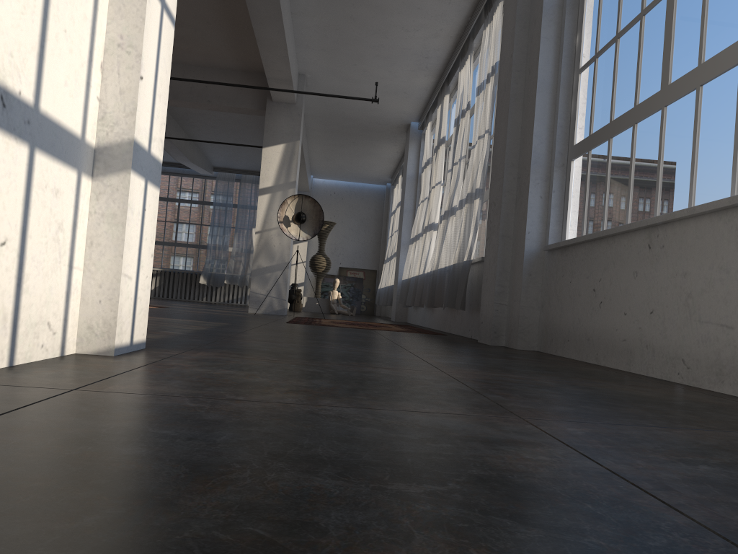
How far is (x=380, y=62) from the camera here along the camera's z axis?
31.8 feet

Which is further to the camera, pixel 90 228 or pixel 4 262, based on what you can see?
pixel 90 228

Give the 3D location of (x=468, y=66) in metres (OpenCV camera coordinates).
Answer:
(0.95, -2.95, 8.41)

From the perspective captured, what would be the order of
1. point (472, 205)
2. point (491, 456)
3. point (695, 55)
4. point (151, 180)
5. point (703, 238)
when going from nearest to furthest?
point (491, 456), point (151, 180), point (703, 238), point (695, 55), point (472, 205)

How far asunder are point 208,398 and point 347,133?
508 inches

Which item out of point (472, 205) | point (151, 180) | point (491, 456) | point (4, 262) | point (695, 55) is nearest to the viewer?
point (491, 456)

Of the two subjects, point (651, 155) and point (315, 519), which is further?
point (651, 155)

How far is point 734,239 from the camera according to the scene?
281cm

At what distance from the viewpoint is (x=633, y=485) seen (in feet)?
3.43

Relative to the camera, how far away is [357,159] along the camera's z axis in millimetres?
16238

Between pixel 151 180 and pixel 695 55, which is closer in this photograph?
pixel 151 180

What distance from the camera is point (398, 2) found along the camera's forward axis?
25.5ft

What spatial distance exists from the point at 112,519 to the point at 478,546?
40cm

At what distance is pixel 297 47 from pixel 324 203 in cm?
1004

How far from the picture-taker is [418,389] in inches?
81.7

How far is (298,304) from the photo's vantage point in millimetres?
15234

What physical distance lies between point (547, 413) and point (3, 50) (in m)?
1.73

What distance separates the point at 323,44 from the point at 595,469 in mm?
9068

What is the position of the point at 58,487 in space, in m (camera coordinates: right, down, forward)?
(-0.42, 0.24, 0.79)

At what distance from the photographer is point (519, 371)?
3065 mm

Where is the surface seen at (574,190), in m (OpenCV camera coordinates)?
(1.42, -0.80, 5.08)

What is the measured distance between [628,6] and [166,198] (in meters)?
16.8

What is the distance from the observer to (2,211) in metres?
1.72
